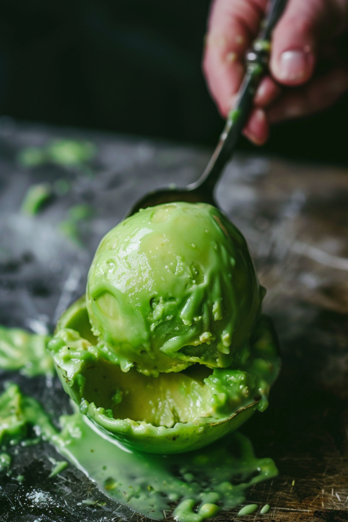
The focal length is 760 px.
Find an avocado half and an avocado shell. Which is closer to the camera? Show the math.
Avocado half: pixel (165, 394), depth ≈ 26.9 cm
Avocado shell: pixel (143, 429), depth ≈ 24.3 cm
Depths: 24.3 < 26.9
Closer to the camera: avocado shell
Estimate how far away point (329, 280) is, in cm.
34.8
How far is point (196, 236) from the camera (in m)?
0.26
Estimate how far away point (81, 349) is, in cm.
26.2
